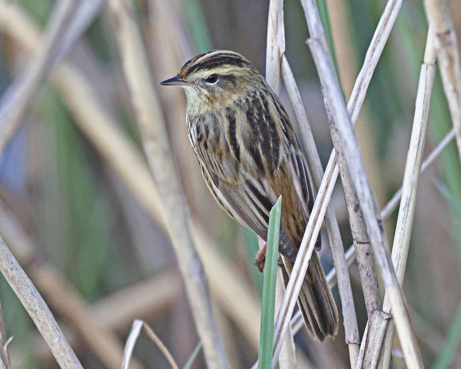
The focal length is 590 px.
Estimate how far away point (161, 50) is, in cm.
26.0
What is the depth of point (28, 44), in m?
0.259
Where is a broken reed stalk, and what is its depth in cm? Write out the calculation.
Location: (330, 213)
Endpoints: (284, 54), (355, 365)
Size in the image = √((355 − 284)² + (365 − 54)²) = 319 px
Physical size ≈ 11.9 cm
Distance = focal length × physical size / size in the image = 590 × 11.9 / 319 = 22.0 cm
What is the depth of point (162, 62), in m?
0.261
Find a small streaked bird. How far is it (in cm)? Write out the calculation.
Location: (254, 165)
Endpoints: (201, 54), (335, 333)
Size in the image = √((335 − 201)² + (333 − 54)²) = 310 px
Physical size ≈ 12.6 cm
Distance = focal length × physical size / size in the image = 590 × 12.6 / 310 = 24.0 cm
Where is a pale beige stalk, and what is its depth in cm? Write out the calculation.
Location: (302, 259)
Endpoints: (272, 366), (333, 150)
Size in the image = √((333 − 272)² + (366 − 150)²) = 224 px
Physical size ≈ 7.7 cm
Distance = focal length × physical size / size in the image = 590 × 7.7 / 224 = 20.3 cm
